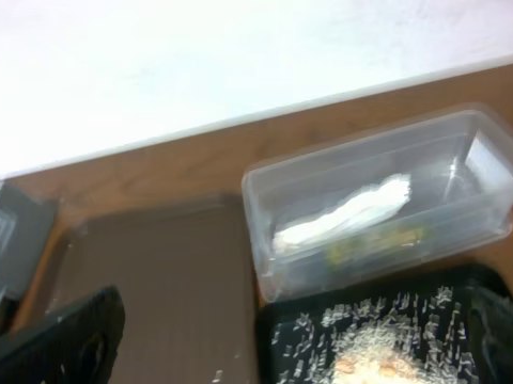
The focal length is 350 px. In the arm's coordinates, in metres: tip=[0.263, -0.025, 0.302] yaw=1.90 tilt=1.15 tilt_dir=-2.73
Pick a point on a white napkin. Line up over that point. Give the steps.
White napkin: at (345, 214)
Spot straight below the gripper: below the picture
Error right in the picture ≈ 0.022 m
Error up in the picture ≈ 0.243 m
Picture right, in the arm's axes = (cos(yaw), sin(yaw)) = (cos(1.90), sin(1.90)) = (-0.323, 0.946)
Picture up, in the arm's axes = (-sin(yaw), cos(yaw)) = (-0.946, -0.323)
Move = error right · picture right + error up · picture up = 0.022 · (-0.323, 0.946) + 0.243 · (-0.946, -0.323) = (-0.237, -0.058) m
Target = tip + move = (0.263, -0.025) + (-0.237, -0.058) = (0.026, -0.083) m
Distance to move = √((-0.237)² + (-0.058)²) = 0.244 m
Lined up already (within 0.02 m)? 0.244 ≥ 0.02, so no
